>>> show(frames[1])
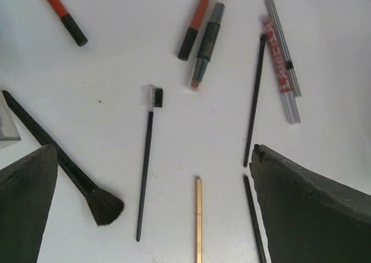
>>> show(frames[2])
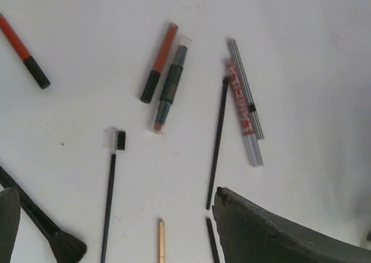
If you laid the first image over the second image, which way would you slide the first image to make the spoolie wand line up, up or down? Down.
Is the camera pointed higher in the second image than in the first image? Yes.
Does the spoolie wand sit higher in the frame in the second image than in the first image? No.
